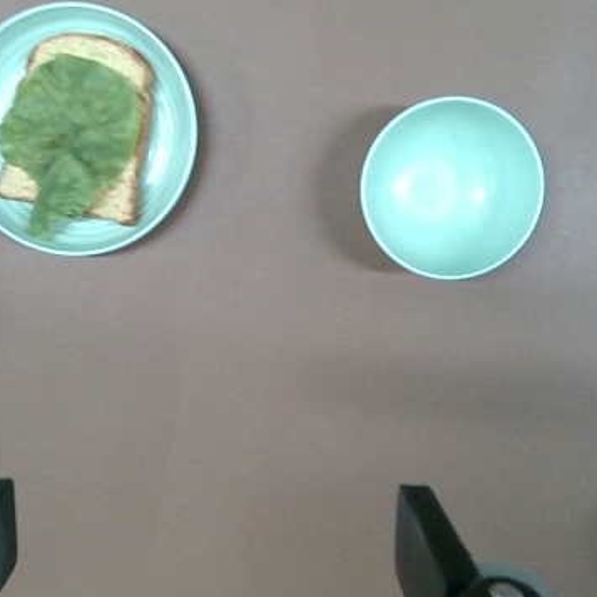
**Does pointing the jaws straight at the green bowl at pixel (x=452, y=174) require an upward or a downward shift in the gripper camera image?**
Up

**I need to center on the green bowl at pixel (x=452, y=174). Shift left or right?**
Right

